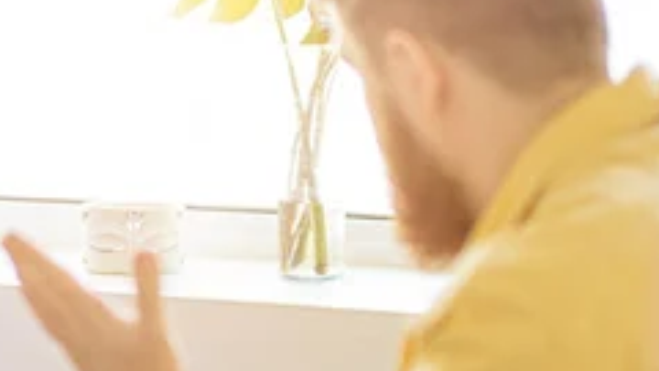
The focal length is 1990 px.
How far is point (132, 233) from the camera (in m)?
2.264
